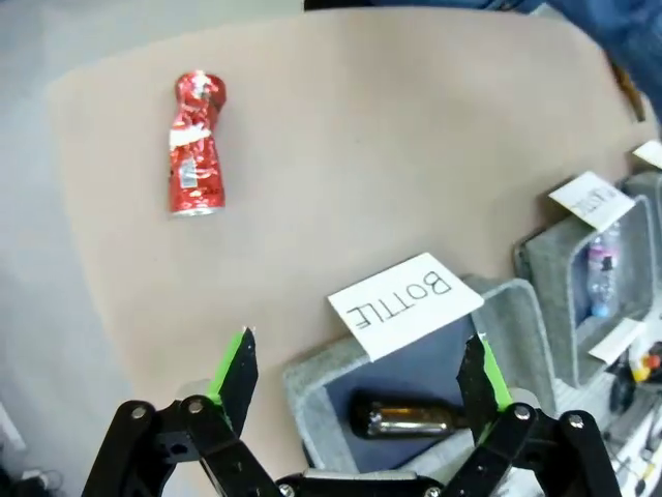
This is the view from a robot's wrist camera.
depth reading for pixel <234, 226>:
0.313 m
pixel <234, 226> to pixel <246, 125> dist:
0.091 m
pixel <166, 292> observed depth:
0.292 m
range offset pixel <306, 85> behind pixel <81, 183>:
0.067 m
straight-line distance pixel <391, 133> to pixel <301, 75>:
0.107 m
